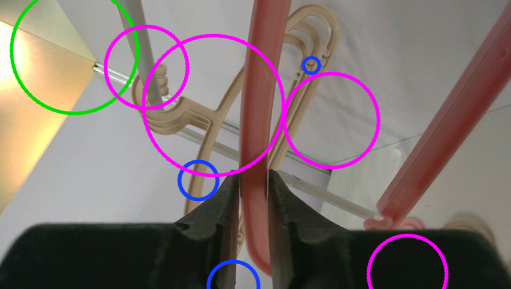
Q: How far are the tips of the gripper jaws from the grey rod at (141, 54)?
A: Something like 0.229 meters.
